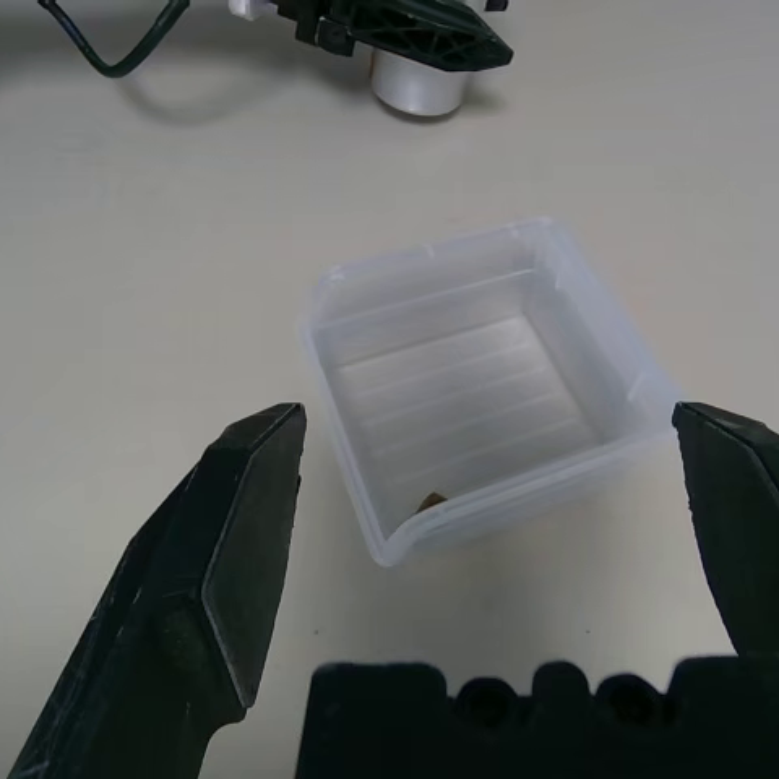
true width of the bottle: 25 mm.
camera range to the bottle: 321 mm.
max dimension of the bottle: 49 mm.
